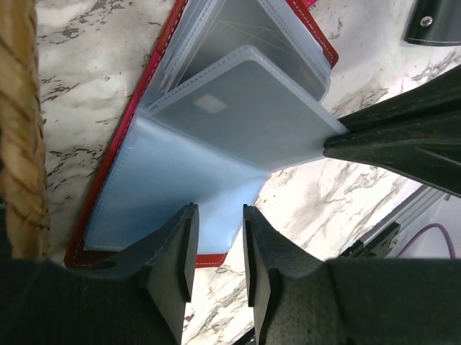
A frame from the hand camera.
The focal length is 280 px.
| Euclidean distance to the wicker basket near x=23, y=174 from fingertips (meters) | 0.106 |
